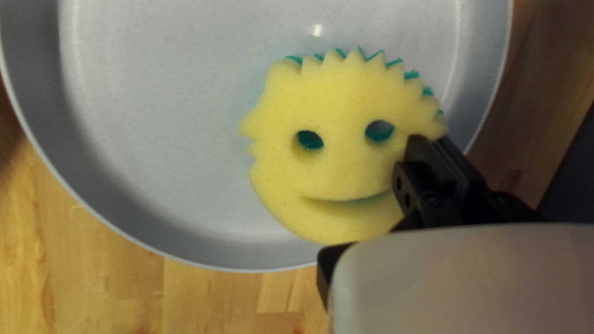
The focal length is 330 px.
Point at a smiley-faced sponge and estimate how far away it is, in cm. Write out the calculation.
Location: (327, 167)
Edge pixels: (290, 230), (383, 51)
Size in the image = sqrt((383 - 290)^2 + (230 - 51)^2) = 202 px
True size: about 9.8 cm
Distance from the camera = focal length * true size / size in the image = 330 * 9.8 / 202 = 16.0 cm
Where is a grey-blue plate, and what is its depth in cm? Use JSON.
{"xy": [154, 123], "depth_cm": 18.4}
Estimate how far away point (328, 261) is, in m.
0.10
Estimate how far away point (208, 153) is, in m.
0.20
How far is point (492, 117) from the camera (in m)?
0.23
